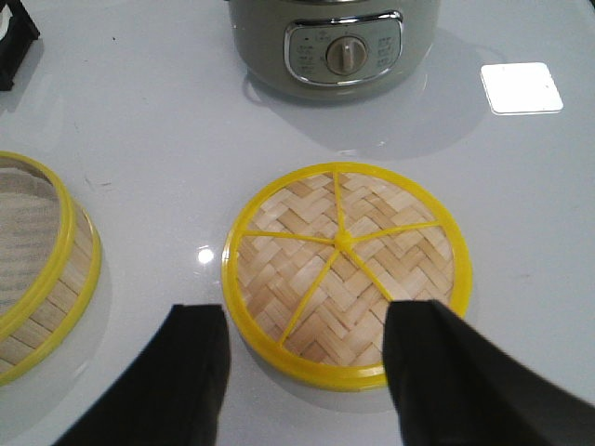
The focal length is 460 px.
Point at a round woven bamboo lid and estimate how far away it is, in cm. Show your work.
Pixel: (337, 241)
Opposite edges: (254, 348), (428, 192)
Size in the image = sqrt((428 - 254)**2 + (348 - 192)**2) = 234 px
Real size ~ 21.8 cm
Depth = focal length * real size / size in the image = 460 * 21.8 / 234 = 42.9 cm
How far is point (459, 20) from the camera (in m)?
0.62
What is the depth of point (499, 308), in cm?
39.5
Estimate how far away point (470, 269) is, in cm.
39.7
